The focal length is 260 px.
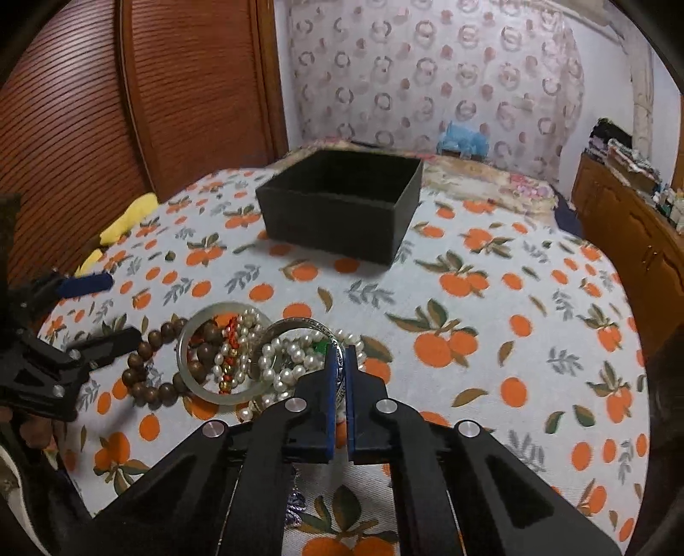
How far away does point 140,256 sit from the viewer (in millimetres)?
265

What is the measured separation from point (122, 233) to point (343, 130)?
1.944 meters

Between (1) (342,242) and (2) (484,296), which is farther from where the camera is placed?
(1) (342,242)

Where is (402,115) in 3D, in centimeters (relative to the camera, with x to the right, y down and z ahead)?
(47.7, -131.9, 165.7)

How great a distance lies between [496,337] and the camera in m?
0.161

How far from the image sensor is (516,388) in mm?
133

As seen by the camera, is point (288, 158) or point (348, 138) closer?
point (288, 158)

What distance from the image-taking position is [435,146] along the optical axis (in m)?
1.739

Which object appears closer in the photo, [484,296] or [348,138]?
[484,296]

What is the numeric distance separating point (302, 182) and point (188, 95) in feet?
2.971

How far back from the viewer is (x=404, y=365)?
0.155 meters

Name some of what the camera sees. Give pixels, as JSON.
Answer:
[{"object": "silver bangle", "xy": [299, 329]}]

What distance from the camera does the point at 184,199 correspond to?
1.222 feet

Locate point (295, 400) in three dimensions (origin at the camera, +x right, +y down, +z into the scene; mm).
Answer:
(-15, 36, 80)

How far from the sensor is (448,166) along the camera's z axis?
1.120 metres

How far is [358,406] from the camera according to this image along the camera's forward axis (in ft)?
0.264

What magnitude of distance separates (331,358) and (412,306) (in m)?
0.098

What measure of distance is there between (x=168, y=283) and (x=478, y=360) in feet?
0.906
